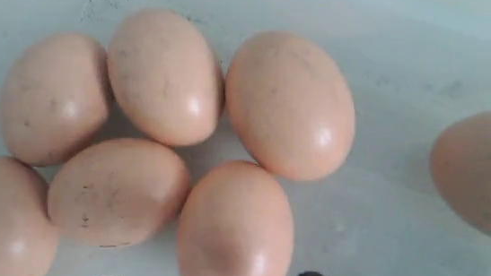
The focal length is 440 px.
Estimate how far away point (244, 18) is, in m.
0.20
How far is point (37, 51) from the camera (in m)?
0.17
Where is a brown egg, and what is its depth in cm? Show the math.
Pixel: (288, 95)
Opposite edges: (290, 33), (290, 178)
Apparent span = 178 - 33 = 145 px
True span: about 5.1 cm
Distance from the camera = focal length * true span / apparent span = 440 * 5.1 / 145 = 15.5 cm
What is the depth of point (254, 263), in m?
0.14
